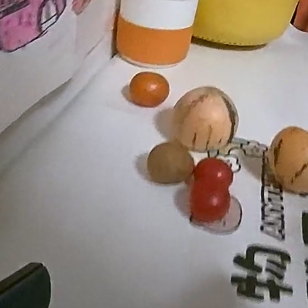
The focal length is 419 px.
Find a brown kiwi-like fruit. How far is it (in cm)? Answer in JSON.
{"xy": [170, 163], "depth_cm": 25.6}
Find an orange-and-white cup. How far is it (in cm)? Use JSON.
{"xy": [159, 17], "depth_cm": 38.4}
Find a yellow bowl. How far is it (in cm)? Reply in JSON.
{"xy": [249, 6], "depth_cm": 44.1}
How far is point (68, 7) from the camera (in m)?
0.260
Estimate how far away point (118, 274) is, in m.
0.201
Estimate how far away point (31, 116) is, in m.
0.273
